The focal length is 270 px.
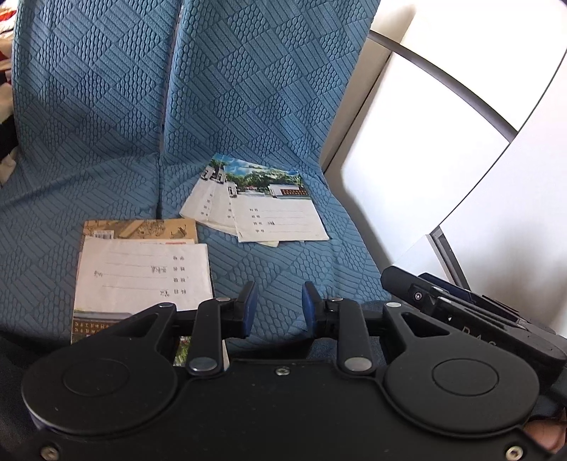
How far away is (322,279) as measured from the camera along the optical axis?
42.1cm

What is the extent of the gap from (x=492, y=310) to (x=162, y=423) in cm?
20.5

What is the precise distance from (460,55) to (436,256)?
39.2 centimetres

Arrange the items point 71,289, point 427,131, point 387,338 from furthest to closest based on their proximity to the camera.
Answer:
point 427,131
point 71,289
point 387,338

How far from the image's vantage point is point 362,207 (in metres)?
0.632

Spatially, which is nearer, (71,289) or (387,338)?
(387,338)

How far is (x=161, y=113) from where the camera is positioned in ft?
1.416

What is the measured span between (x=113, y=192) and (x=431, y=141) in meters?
0.596

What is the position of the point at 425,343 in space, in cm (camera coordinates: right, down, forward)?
(4.1, 3.4, 6.2)

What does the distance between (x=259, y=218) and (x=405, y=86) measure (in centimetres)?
42.1

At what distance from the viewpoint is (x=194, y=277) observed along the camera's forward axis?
31.3 centimetres

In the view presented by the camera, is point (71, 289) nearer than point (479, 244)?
Yes

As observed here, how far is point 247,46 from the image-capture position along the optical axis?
1.262ft

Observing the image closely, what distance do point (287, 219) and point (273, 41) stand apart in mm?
330

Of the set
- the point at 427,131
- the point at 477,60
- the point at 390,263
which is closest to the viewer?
the point at 477,60

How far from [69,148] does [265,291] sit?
18.32 inches

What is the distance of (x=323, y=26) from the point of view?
39.1 centimetres

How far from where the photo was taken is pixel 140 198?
1.354ft

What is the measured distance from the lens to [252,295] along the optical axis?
11.3 cm

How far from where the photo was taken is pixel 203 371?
0.055 m

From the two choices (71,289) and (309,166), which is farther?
(309,166)

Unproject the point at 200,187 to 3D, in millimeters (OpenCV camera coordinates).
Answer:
(-148, -68, 471)

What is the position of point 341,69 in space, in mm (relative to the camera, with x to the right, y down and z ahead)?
(123, -313, 465)
